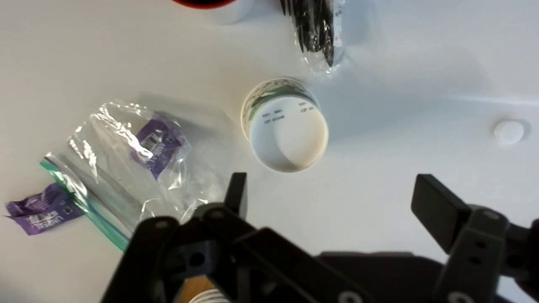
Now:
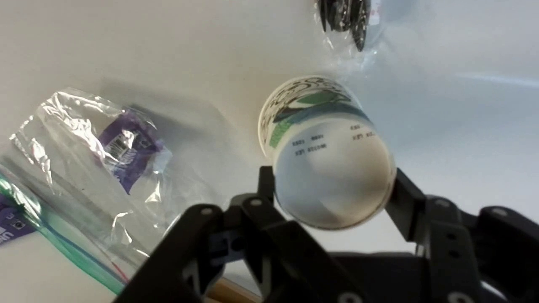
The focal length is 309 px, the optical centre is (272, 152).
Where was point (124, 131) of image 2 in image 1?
[155, 130]
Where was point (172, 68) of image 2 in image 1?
[191, 83]
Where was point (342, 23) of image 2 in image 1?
[314, 46]
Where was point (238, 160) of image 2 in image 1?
[242, 153]
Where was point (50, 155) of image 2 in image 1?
[96, 153]
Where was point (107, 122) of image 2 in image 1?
[143, 123]
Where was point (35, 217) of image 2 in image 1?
[83, 203]
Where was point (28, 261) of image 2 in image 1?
[71, 244]
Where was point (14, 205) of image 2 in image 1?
[66, 193]
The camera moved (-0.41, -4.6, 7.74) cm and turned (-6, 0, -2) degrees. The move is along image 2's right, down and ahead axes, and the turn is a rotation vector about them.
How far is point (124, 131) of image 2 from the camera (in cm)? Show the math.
In image 1: (155, 130)
Lens distortion: small
Without the rotation = (155, 130) rotated by (6, 0, 2) degrees = (155, 93)
Parallax in y = 93 - 131 = -38 px
Pixels from centre = 93 - 152 = -59 px
Depth = (focal length * move down - pixels from centre * move ahead) / parallax = (309 * (-4.6) - (-59) * 7.74) / (-38) = (-1421.4 - (-456.66)) / (-38) = -964.74 / (-38) = 25.4 cm
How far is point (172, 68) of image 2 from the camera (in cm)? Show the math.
In image 1: (191, 83)
Lens distortion: small
Without the rotation = (191, 83) rotated by (6, 0, 2) degrees = (192, 45)
Parallax in y = 45 - 68 = -23 px
Pixels from centre = 45 - 152 = -107 px
Depth = (focal length * move down - pixels from centre * move ahead) / parallax = (309 * (-4.6) - (-107) * 7.74) / (-23) = (-1421.4 - (-828.18)) / (-23) = -593.22 / (-23) = 25.8 cm
